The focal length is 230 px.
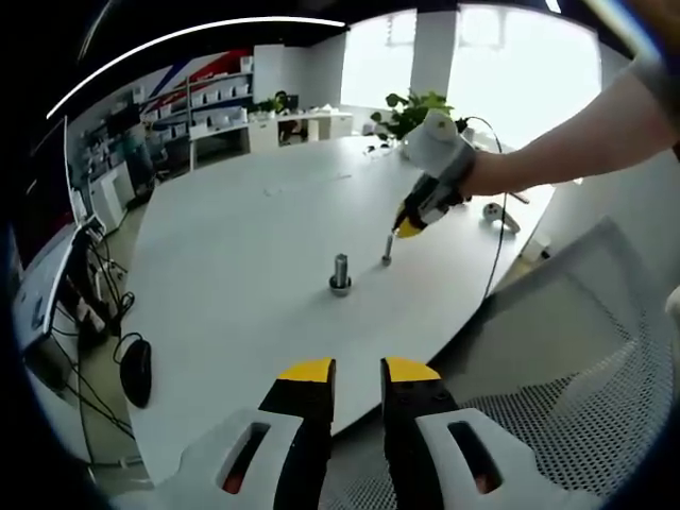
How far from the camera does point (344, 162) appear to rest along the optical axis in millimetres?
871

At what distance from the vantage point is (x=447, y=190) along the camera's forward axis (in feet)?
0.877

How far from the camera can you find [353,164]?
2.796 feet

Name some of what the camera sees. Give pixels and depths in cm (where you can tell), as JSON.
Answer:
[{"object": "stud", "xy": [340, 273], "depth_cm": 32.5}, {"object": "tabletop", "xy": [234, 266], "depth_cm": 38.3}, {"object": "bare forearm", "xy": [574, 138]}, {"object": "potted plant", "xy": [409, 109], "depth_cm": 82.8}]

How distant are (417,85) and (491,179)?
3050 mm

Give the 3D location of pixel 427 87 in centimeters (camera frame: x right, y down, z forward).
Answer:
(94.9, -221.7, 217.3)

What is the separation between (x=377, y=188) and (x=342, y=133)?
9.481ft

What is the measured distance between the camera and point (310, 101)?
14.164ft

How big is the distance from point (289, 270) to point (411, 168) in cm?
72.3

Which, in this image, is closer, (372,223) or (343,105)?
(372,223)

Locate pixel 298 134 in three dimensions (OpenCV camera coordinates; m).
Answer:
(-1.065, -2.377, 3.727)

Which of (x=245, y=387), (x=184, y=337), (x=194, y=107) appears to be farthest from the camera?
(x=194, y=107)

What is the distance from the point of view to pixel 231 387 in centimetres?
22.1

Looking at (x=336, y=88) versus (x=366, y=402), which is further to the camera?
(x=336, y=88)

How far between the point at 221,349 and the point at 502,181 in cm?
43.3

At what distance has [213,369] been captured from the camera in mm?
234

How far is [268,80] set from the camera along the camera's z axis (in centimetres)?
367.4

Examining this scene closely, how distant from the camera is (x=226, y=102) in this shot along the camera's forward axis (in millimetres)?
3557
